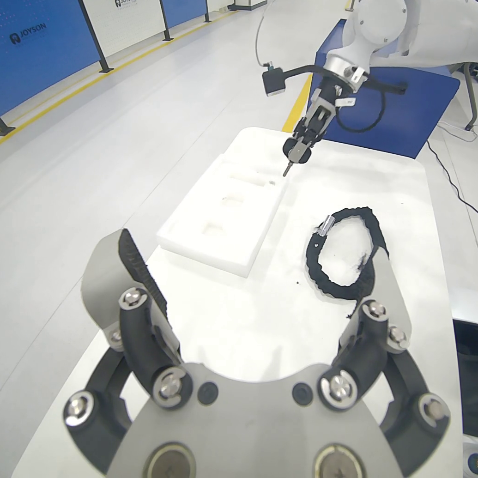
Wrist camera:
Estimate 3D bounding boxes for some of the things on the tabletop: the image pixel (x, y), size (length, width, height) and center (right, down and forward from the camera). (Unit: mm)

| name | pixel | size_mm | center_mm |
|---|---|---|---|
| white foam block | [223, 222] | [288, 205, 41] | [-20, -66, 516] |

